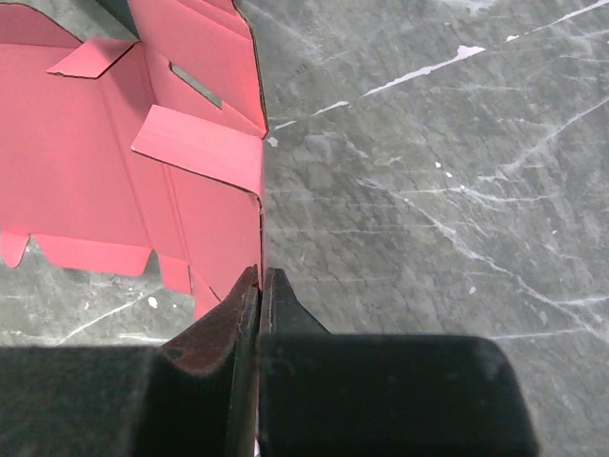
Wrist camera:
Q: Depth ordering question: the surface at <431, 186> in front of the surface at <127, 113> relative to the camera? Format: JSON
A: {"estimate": false}
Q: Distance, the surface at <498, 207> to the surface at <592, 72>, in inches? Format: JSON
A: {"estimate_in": 5.2}
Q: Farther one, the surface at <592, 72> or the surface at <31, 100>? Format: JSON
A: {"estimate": "surface at <592, 72>"}
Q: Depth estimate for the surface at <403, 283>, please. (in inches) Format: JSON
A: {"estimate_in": 11.7}
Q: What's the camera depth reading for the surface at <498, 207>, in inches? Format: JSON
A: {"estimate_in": 12.2}
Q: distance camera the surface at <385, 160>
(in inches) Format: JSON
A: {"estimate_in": 12.0}
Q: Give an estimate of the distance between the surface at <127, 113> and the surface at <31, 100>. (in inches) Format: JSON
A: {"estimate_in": 1.6}
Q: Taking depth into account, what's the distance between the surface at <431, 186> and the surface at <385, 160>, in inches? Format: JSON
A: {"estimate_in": 1.5}
